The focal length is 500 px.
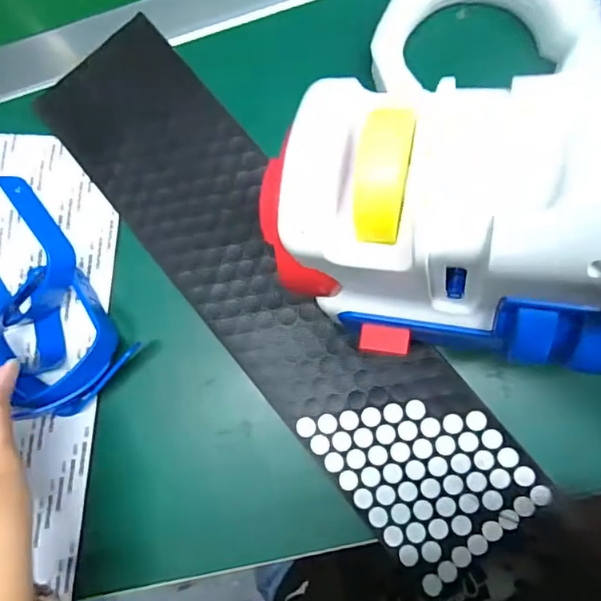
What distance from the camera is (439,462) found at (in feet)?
1.002

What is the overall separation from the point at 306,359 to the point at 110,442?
0.464 feet

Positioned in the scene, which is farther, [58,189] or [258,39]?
[258,39]

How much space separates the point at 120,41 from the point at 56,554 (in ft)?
1.138

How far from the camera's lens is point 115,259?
339 mm

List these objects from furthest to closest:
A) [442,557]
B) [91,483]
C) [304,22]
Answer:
1. [304,22]
2. [91,483]
3. [442,557]

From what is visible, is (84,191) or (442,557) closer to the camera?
(442,557)

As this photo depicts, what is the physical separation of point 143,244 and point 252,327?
3.63 inches

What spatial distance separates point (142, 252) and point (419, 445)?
216 mm

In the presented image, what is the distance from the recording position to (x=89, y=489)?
1.073 ft

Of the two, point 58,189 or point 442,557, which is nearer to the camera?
point 442,557

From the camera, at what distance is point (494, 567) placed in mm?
320

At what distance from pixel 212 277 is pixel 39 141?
0.160 meters

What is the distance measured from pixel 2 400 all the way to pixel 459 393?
255mm

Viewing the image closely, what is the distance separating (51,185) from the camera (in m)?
0.346

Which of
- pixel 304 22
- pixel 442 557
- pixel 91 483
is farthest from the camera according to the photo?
pixel 304 22

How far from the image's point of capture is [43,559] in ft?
1.051

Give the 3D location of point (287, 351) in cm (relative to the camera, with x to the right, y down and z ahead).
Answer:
(-0.9, 3.2, 32.0)

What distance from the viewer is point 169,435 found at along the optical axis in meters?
0.328

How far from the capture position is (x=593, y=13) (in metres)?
0.283

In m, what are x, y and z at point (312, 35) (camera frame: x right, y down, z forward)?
(0.009, -0.205, 0.394)

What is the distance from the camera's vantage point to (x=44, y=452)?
0.330 metres

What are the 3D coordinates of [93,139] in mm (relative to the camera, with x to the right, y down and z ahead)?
(-141, -110, 342)
